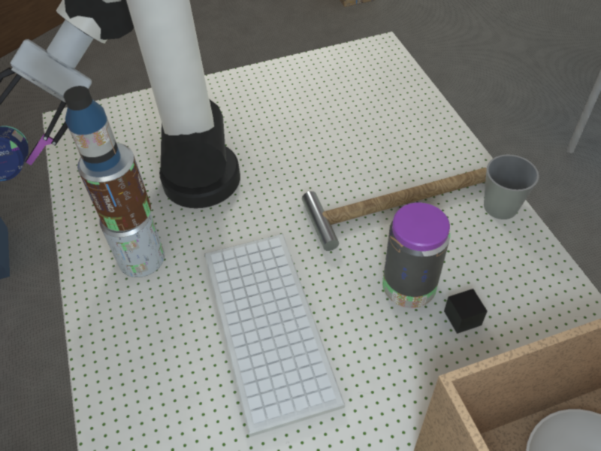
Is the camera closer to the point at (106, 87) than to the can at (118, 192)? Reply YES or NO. NO.
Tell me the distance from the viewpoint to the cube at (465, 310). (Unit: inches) 33 inches.
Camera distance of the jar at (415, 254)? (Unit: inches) 31 inches.
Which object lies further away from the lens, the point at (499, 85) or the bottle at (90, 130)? The point at (499, 85).
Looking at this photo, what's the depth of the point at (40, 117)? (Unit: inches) 103 inches.
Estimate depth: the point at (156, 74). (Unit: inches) 33 inches.
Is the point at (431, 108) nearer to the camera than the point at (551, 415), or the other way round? The point at (551, 415).
